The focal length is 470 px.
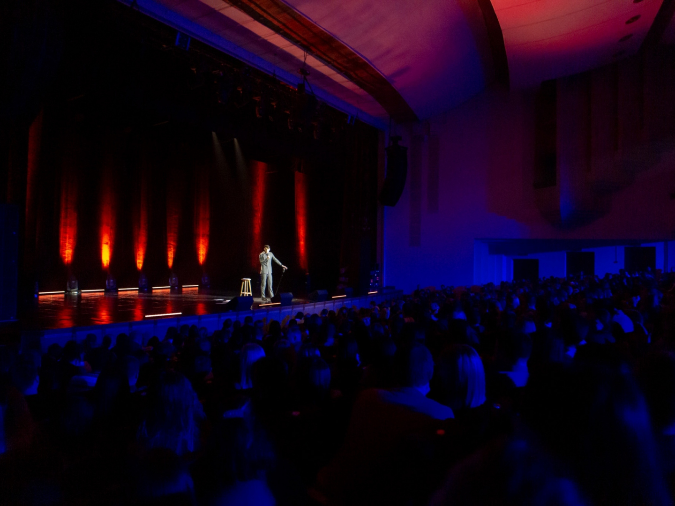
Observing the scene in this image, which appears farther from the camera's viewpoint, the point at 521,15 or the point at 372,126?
the point at 372,126

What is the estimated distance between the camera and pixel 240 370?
3.04 m

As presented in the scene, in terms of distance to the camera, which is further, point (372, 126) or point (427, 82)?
point (372, 126)

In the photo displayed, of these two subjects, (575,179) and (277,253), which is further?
(277,253)

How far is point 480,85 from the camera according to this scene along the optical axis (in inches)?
567

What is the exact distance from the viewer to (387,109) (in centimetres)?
1463

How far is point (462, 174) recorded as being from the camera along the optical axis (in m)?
15.3

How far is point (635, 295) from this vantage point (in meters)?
6.53

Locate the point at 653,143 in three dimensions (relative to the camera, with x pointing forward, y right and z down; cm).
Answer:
(1126, 767, -265)

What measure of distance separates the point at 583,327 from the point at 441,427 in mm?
2066

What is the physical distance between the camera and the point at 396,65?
37.3ft

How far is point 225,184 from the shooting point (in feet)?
50.7

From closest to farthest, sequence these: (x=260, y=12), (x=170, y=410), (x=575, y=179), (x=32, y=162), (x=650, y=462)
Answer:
(x=650, y=462) < (x=170, y=410) < (x=260, y=12) < (x=32, y=162) < (x=575, y=179)

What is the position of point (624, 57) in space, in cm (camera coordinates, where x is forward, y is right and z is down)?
(1220, 754, -512)

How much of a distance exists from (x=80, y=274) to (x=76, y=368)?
1069cm

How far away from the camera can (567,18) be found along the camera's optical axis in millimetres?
9317

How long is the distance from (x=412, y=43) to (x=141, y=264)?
1002 cm

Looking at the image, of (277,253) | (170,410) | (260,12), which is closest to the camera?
(170,410)

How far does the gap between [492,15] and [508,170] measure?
5586 mm

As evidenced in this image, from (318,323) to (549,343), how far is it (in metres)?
3.12

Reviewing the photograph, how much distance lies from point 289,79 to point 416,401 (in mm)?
11414

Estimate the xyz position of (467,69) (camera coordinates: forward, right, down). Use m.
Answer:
(12.82, 3.57, -5.05)

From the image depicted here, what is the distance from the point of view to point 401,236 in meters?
16.3
